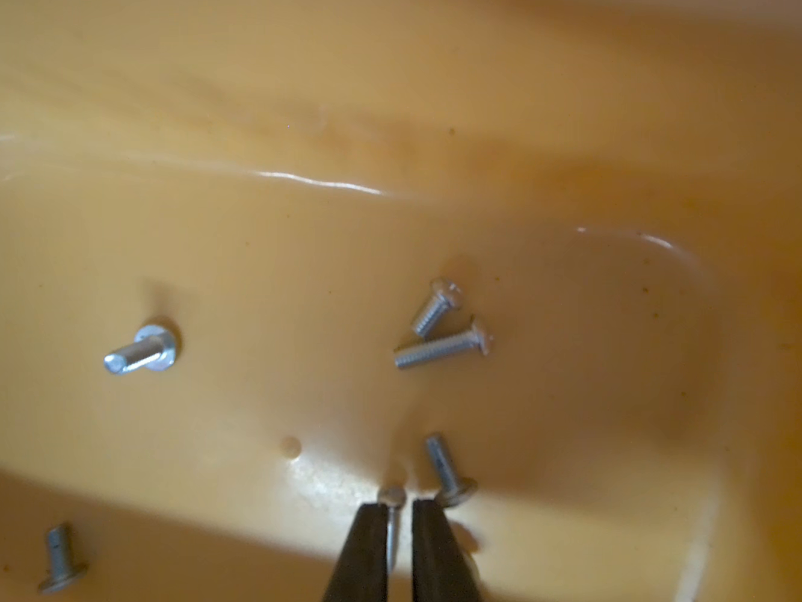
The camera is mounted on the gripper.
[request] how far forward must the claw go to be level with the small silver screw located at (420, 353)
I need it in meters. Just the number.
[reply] 0.020
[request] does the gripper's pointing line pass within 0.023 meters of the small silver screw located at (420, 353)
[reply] Nope.
